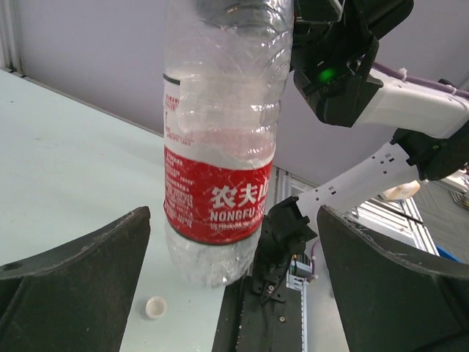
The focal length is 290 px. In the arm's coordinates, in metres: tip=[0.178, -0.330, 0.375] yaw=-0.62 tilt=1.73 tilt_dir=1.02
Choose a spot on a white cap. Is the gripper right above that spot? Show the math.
White cap: at (157, 306)
Where the gripper would land: (230, 217)
Error right in the picture ≈ 0.001 m
Error up in the picture ≈ 0.107 m (measured parallel to the ground, though from here the point appears below the landing spot)
Picture right, in the arm's axes = (cos(yaw), sin(yaw)) = (cos(-0.62), sin(-0.62)) = (0.814, -0.581)
Picture up, in the arm's axes = (-sin(yaw), cos(yaw)) = (0.581, 0.814)
Move = error right · picture right + error up · picture up = 0.001 · (0.814, -0.581) + 0.107 · (0.581, 0.814) = (0.063, 0.087) m
Goal = tip + move = (0.178, -0.330) + (0.063, 0.087) = (0.241, -0.243) m
Length of the move = √(0.063² + 0.087²) = 0.107 m
Lined up (within 0.02 m)? 0.107 ≥ 0.02, so no
